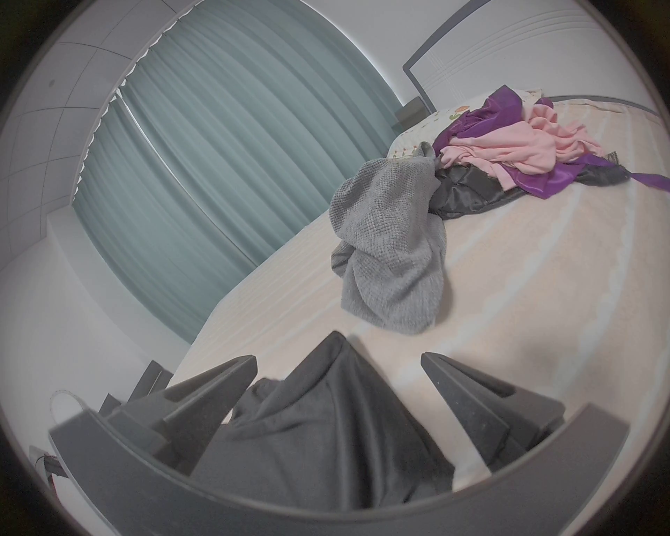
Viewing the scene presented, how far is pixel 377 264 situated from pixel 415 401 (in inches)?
4.53

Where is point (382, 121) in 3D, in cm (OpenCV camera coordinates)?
(37.2, -111.5, 112.9)

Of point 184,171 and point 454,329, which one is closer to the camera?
point 454,329

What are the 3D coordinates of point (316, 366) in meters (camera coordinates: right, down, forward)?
(-0.018, 0.096, 0.162)

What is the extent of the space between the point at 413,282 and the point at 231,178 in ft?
4.855

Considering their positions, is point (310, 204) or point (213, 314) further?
point (310, 204)

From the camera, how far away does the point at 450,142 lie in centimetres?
22.2

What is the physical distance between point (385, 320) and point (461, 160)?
0.849 ft

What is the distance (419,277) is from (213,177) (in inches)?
61.53

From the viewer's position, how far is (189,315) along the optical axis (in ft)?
5.522

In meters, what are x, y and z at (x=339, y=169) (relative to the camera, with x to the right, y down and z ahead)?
(0.039, -0.716, 1.221)

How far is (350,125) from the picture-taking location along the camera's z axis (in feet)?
3.620

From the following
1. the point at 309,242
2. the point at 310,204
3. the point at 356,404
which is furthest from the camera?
the point at 310,204

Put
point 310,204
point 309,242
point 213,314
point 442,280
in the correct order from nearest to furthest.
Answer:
point 442,280 → point 309,242 → point 213,314 → point 310,204

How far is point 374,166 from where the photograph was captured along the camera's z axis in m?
0.192

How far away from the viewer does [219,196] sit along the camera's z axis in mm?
1198

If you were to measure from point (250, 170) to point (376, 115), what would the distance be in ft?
3.377

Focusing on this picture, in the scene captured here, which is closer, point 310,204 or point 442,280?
point 442,280

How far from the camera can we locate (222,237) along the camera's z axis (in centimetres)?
134.0

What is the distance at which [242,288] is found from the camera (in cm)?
97.3

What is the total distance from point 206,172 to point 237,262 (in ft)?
2.569

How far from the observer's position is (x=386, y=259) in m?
0.140

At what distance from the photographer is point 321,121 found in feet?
3.462
